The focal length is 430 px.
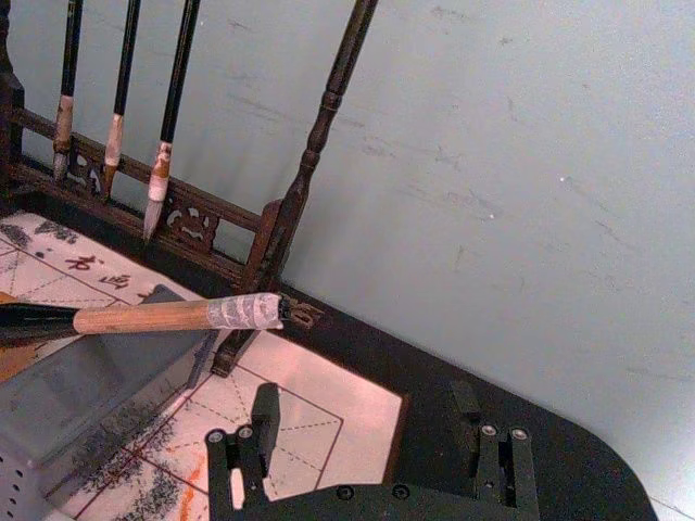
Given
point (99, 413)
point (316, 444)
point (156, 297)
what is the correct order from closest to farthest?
point (99, 413) < point (156, 297) < point (316, 444)

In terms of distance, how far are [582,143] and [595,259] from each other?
103 mm

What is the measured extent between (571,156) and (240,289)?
29.0cm

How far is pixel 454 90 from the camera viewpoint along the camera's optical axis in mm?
357

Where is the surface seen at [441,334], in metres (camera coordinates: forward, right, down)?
(0.438, 0.099, 0.076)

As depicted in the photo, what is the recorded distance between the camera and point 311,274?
0.455 meters

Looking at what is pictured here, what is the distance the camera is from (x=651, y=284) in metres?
0.371

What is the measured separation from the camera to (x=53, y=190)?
1.124 feet

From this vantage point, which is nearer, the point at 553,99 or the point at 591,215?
the point at 553,99

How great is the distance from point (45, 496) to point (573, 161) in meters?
0.406

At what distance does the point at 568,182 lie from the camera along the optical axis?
14.15 inches

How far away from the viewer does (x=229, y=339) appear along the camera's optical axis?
0.315 meters

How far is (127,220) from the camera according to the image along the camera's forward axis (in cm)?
33.6

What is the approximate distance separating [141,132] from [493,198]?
36.3 centimetres

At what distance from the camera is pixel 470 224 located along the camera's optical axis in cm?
39.2

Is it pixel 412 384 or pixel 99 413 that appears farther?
pixel 412 384

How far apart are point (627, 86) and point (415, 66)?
163 mm

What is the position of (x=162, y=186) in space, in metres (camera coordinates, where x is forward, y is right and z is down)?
(0.312, -0.134, -0.055)

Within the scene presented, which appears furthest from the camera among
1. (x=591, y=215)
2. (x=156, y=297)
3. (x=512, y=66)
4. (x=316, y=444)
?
(x=591, y=215)

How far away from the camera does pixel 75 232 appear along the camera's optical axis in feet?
1.311

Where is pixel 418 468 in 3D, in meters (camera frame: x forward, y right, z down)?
(0.305, 0.053, 0.149)

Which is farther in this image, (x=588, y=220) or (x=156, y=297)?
(x=588, y=220)

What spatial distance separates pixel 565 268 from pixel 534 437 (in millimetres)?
155
